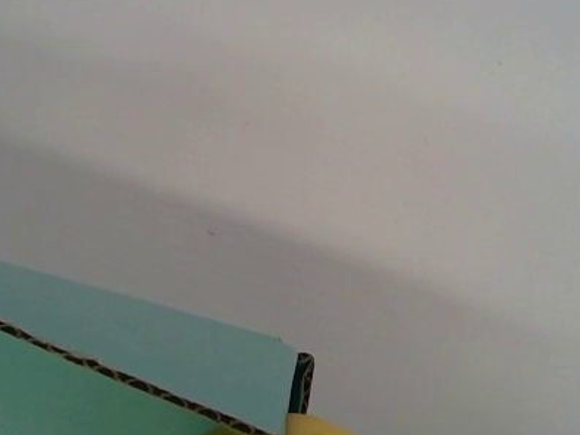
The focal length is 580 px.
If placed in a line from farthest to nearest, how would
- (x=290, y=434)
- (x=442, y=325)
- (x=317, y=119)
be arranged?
1. (x=317, y=119)
2. (x=442, y=325)
3. (x=290, y=434)

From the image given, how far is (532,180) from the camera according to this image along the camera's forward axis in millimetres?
243

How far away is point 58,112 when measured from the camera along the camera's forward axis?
0.824 feet

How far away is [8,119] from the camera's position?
24.8cm

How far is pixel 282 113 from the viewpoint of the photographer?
0.255m

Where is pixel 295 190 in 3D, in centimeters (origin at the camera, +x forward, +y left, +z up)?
(23.7, -0.2, 1.1)

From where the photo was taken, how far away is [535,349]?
209 millimetres

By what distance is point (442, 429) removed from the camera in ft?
0.636

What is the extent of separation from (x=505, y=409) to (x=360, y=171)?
10.6 centimetres

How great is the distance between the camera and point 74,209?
22.9 cm

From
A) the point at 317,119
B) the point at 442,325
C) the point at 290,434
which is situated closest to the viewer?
the point at 290,434

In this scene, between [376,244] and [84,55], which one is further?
[84,55]

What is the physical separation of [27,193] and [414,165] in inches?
6.36

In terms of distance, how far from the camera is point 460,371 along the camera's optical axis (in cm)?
20.4

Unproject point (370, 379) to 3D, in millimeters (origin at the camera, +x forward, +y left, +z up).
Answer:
(201, -28, -57)

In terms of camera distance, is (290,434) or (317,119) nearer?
(290,434)

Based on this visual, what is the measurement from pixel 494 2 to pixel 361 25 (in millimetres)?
70

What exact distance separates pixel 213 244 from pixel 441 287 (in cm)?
8.9

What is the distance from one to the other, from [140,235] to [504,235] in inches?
5.68

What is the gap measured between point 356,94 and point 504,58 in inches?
2.97

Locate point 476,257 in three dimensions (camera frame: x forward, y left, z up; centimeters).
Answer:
(22.5, -7.2, -1.6)

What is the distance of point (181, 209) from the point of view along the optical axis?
23.1cm

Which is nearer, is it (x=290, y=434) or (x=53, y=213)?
(x=290, y=434)
